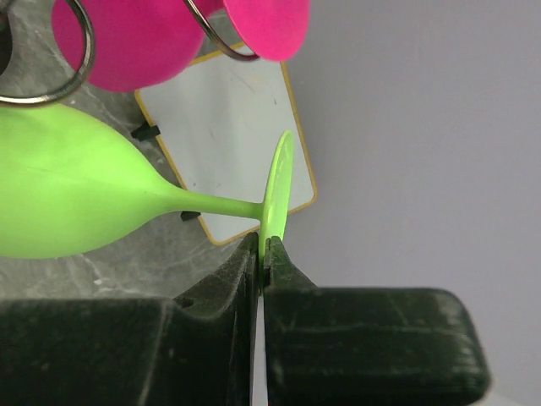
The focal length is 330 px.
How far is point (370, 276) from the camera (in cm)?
61.9
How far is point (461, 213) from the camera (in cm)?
49.0
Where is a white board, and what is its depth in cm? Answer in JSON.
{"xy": [222, 114], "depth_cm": 48.9}
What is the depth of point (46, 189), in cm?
13.2
